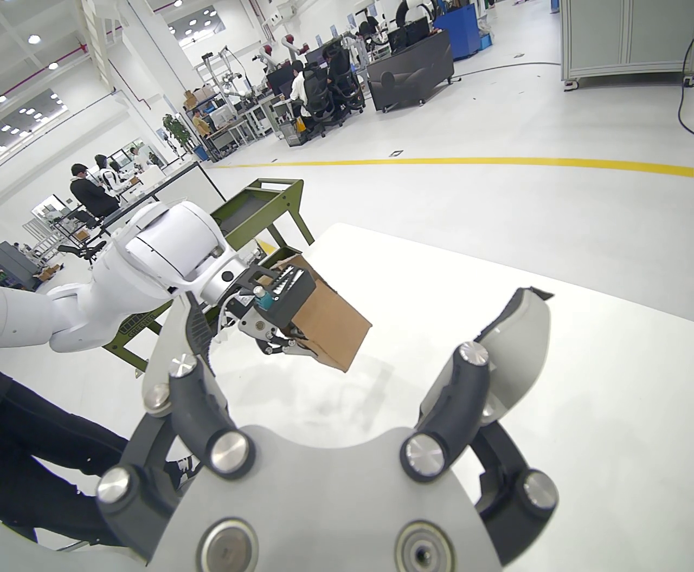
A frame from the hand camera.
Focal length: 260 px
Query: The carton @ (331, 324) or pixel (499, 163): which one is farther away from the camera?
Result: Pixel (499, 163) is further away.
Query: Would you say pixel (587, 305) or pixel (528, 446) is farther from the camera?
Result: Pixel (587, 305) is the farther one.
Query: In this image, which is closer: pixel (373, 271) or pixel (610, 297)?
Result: Pixel (610, 297) is closer.
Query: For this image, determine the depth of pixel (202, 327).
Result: Depth: 10.6 centimeters.
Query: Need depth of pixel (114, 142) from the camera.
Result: Maybe 537.2 centimeters.
